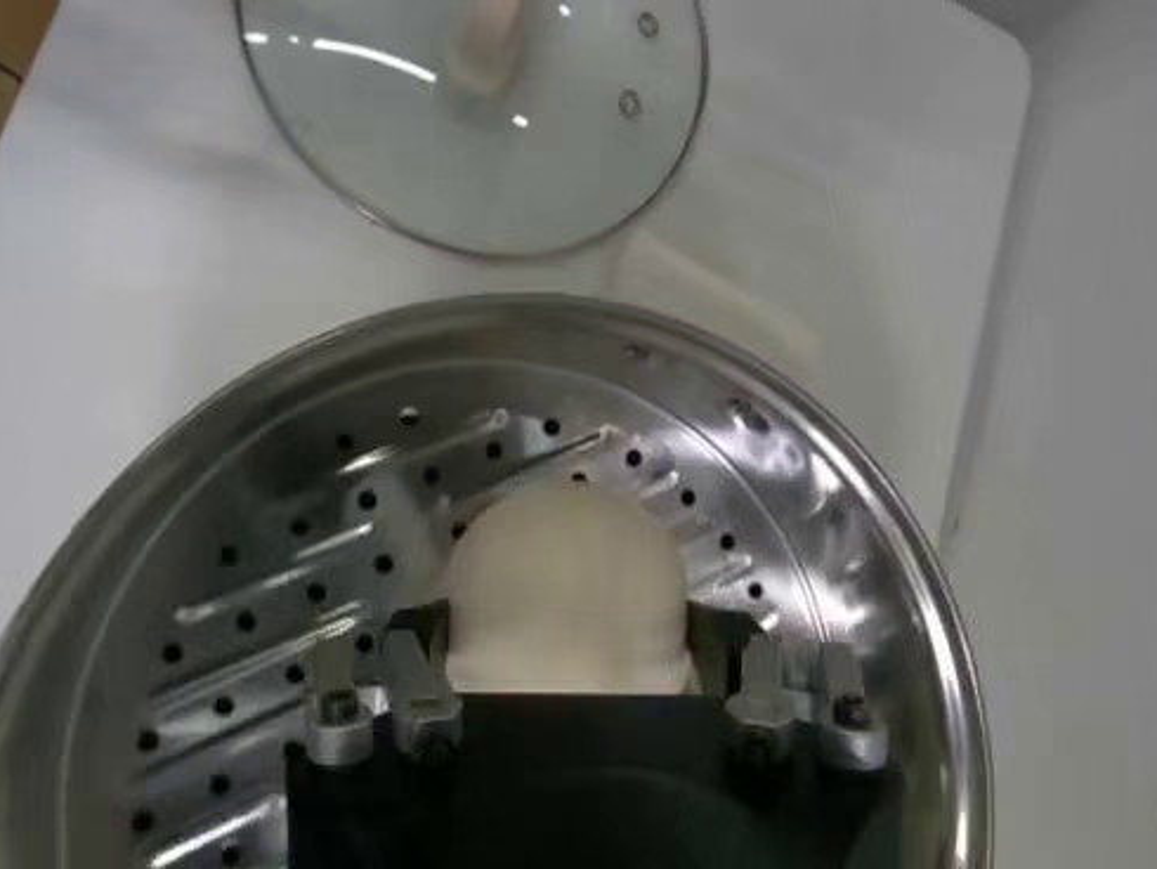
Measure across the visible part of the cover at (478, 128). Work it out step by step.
True size ≈ 25.5 cm
Edges: (279, 128), (695, 128)
Size in the image = 695 − 279 = 416 px
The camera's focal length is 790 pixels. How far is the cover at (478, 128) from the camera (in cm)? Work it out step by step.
Depth = focal length × true size / size in the image = 790 × 25.5 / 416 = 48.4 cm
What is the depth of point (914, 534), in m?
0.259
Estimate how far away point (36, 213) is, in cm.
39.6
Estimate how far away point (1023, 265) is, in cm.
55.7
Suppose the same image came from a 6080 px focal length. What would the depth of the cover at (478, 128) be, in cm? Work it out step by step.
Depth = focal length × true size / size in the image = 6080 × 25.5 / 416 = 372.7 cm
